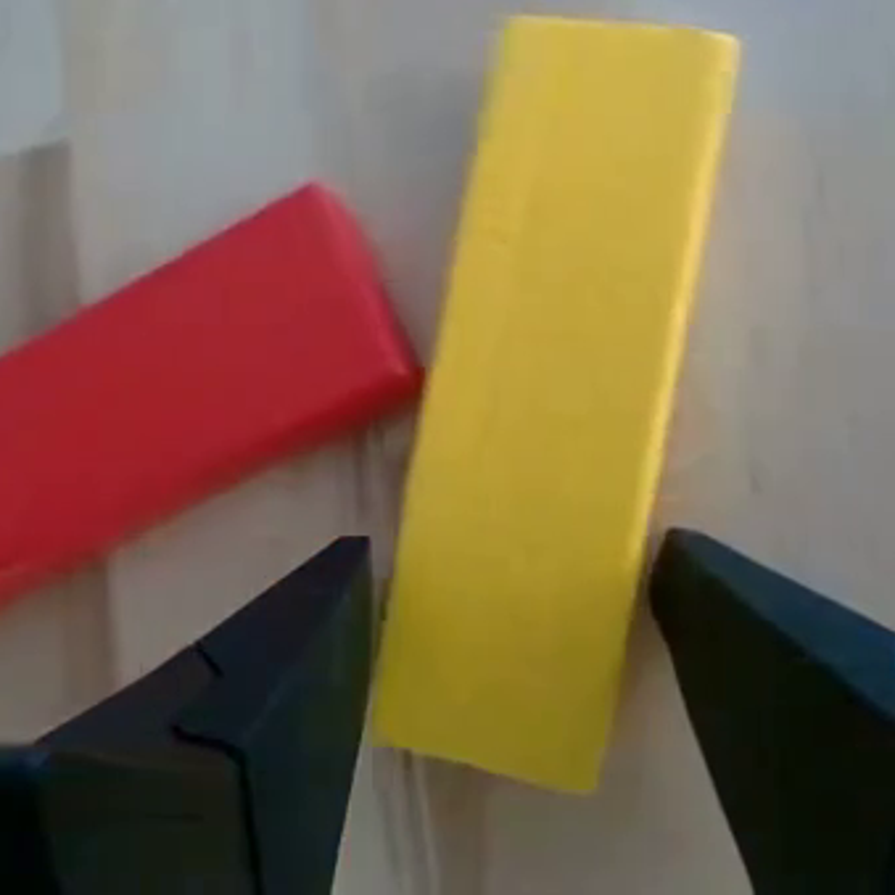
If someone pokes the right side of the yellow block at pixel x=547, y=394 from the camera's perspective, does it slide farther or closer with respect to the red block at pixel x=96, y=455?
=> Closer.
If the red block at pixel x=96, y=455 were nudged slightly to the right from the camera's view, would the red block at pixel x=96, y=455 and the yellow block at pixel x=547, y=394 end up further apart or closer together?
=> Closer together.
